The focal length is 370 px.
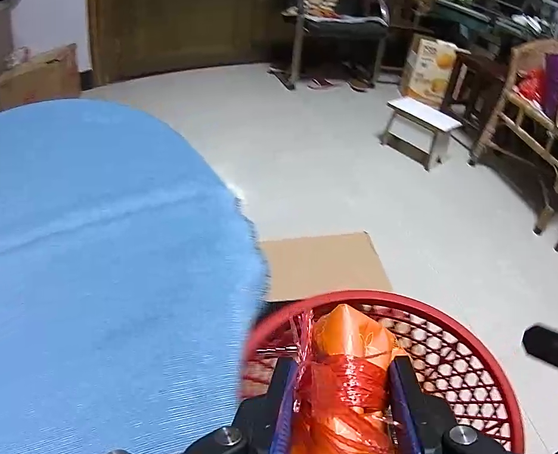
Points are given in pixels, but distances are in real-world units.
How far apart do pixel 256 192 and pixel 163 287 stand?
1.10m

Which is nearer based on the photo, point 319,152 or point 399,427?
point 399,427

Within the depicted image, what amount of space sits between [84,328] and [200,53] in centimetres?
249.9

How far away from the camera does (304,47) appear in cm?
236.3

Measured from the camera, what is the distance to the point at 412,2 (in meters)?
2.17

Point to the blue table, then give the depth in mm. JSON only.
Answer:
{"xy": [72, 294], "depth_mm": 228}

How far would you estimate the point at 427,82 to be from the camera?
195.6 centimetres

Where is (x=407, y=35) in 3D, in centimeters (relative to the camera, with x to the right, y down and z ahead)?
(76.2, -125.8, 202.4)

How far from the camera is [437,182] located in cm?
144.0

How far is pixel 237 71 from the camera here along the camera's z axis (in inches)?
91.48

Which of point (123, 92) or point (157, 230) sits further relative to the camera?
point (123, 92)

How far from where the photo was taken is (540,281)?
41.23 inches

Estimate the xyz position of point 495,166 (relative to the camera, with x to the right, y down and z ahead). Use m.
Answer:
(1.073, -0.337, 1.609)

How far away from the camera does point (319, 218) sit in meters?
1.24

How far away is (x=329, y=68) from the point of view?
94.88 inches

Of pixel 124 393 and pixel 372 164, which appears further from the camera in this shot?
pixel 372 164

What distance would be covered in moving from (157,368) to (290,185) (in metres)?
1.20

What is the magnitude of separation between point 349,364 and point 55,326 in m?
0.20

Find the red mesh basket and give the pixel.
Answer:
[465, 377]

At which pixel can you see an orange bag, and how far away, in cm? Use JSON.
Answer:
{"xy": [346, 419], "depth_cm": 9.3}
